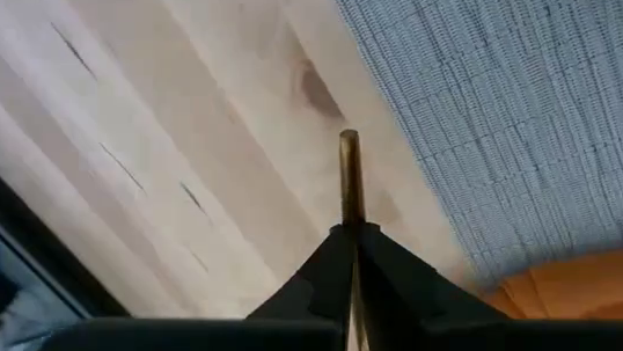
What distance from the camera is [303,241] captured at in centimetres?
19.7

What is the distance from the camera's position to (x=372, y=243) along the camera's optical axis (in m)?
0.089

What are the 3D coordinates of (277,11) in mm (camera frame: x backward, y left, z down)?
(-146, 13, -64)

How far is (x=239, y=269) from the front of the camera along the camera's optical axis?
0.730ft

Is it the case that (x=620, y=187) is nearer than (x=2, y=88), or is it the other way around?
(x=620, y=187)

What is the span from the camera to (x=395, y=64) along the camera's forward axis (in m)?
0.142

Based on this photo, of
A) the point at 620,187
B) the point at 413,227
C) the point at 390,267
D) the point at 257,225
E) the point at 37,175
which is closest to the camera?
the point at 390,267

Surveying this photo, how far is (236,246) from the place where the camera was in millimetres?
214

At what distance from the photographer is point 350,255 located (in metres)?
0.083

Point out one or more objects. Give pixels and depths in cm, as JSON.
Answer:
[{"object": "thin gold utensil", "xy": [350, 187], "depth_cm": 9.9}]

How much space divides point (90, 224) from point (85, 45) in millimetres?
117

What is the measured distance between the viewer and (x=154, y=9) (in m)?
0.161

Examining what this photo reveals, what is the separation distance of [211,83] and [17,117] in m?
0.130

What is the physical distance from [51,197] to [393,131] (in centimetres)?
21.9

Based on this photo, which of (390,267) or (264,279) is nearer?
(390,267)

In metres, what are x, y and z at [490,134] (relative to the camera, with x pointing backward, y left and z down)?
(-0.144, -0.070, -0.016)

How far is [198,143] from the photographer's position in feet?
0.614

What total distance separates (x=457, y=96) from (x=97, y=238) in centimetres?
23.3
